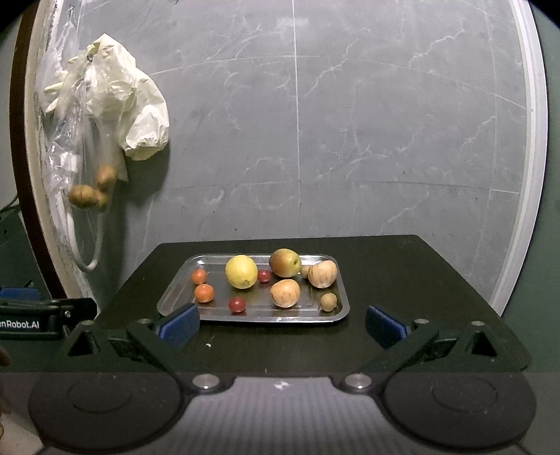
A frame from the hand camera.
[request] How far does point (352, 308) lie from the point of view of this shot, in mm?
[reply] 377 millimetres
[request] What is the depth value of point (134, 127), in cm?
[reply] 45.3 centimetres
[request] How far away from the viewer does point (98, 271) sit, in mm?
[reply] 654 millimetres
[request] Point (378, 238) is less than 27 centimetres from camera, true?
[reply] no
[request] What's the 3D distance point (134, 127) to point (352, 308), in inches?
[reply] 22.8 inches
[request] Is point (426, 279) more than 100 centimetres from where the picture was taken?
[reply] no
